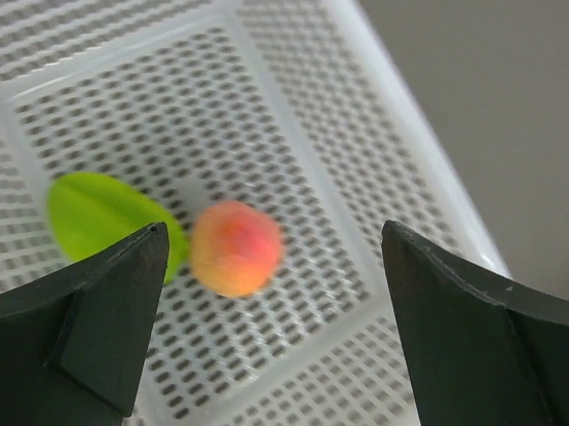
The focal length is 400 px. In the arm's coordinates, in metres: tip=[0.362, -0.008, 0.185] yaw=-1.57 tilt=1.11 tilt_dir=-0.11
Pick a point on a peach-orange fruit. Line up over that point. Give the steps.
Peach-orange fruit: pixel (235, 247)
Spot straight below the gripper: (240, 248)
Offset right in the picture ≈ -0.003 m
Offset up in the picture ≈ 0.000 m
Picture right, in the arm's axes = (cos(yaw), sin(yaw)) = (cos(-1.57), sin(-1.57)) = (0.001, -1.000)
Picture up, in the arm's axes = (-sin(yaw), cos(yaw)) = (1.000, 0.001)
Move = offset right * picture right + offset up * picture up = -0.003 * (0.001, -1.000) + 0.000 * (1.000, 0.001) = (0.000, 0.003) m
New position = tip + move = (0.362, -0.008) + (0.000, 0.003) = (0.362, -0.005) m
Length of the move = sqrt(0.000^2 + 0.003^2) = 0.003 m
Already lined up (within 0.02 m)? 0.003 < 0.02, so yes
